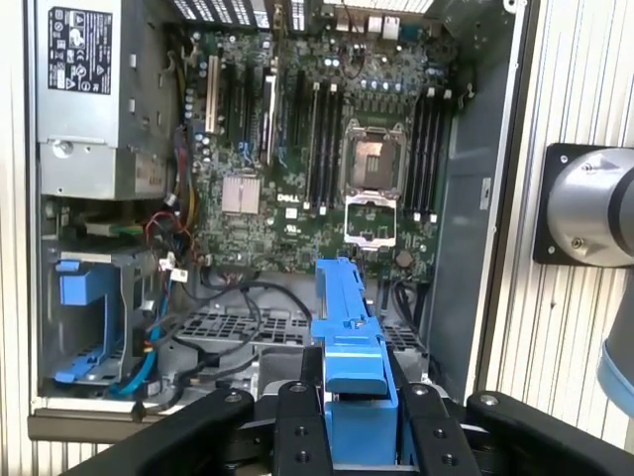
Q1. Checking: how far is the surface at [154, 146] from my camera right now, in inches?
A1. 16.0

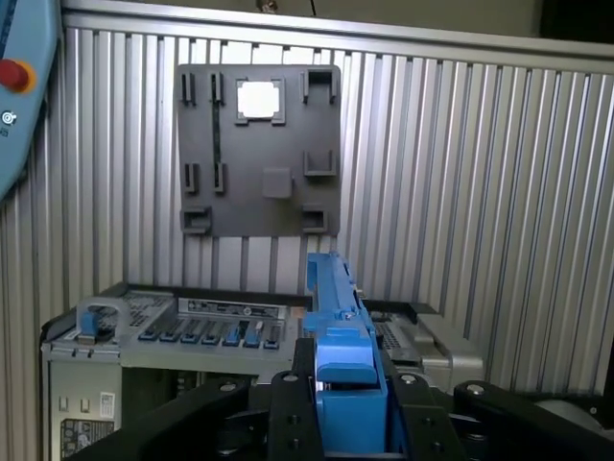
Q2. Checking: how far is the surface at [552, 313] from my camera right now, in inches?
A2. 21.3

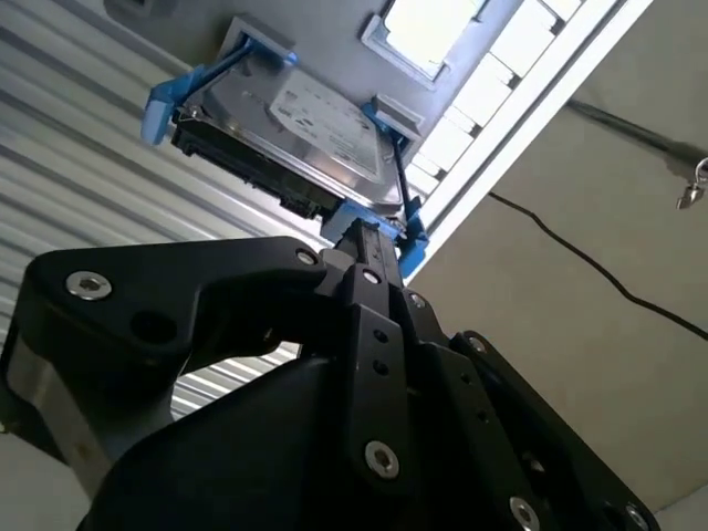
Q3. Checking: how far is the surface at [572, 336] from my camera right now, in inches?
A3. 60.1

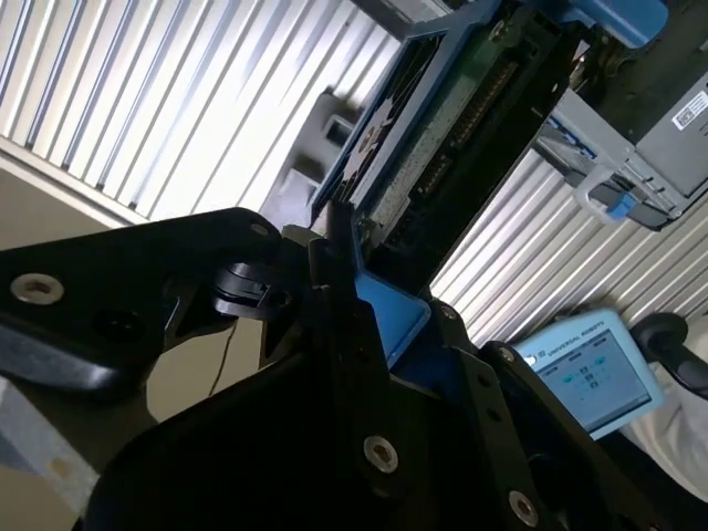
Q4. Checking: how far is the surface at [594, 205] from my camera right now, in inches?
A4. 14.5

